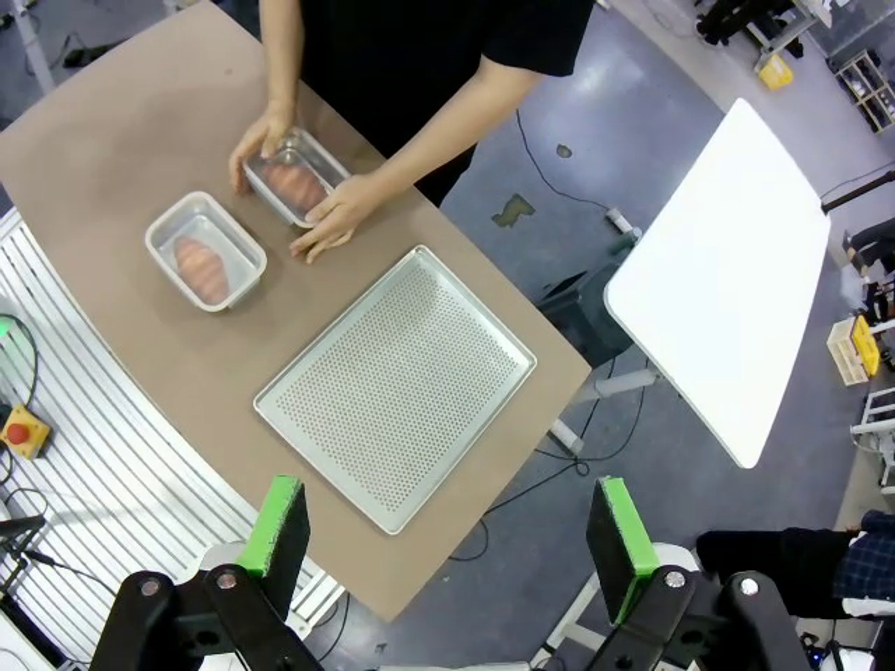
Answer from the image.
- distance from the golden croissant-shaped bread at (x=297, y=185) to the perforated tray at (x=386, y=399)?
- Approximately 0.390 m
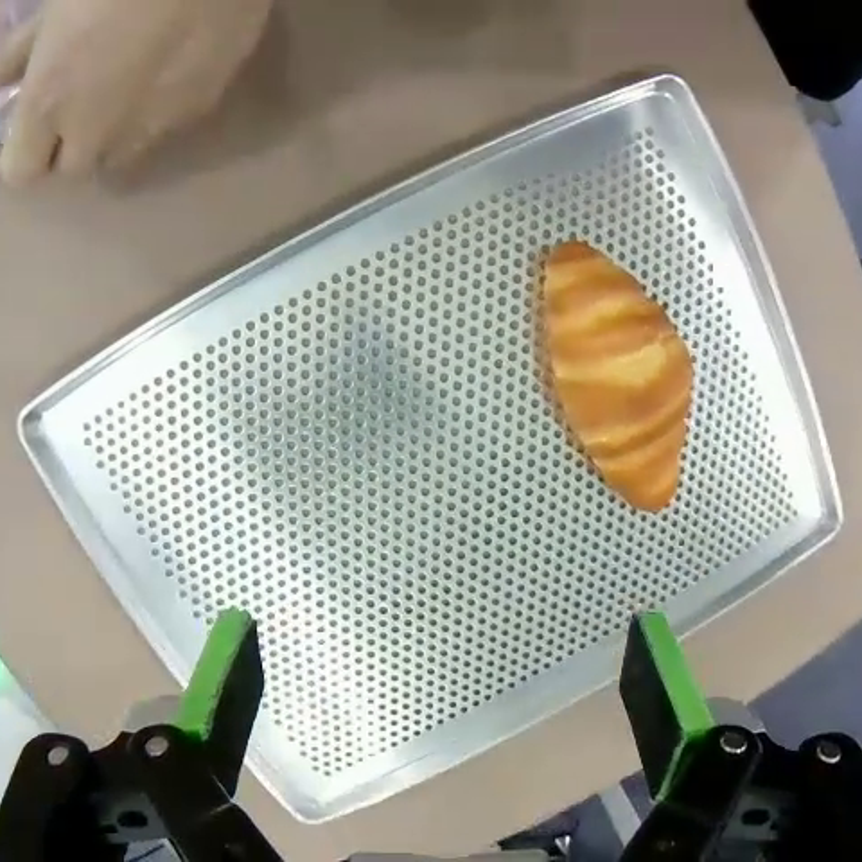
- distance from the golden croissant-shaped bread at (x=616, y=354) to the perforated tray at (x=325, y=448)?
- Approximately 0.151 m
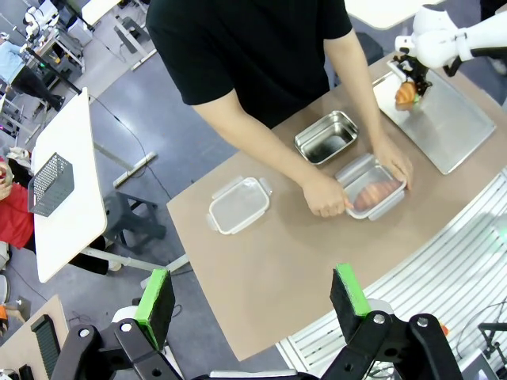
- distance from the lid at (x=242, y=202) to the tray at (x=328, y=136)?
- Approximately 0.350 m
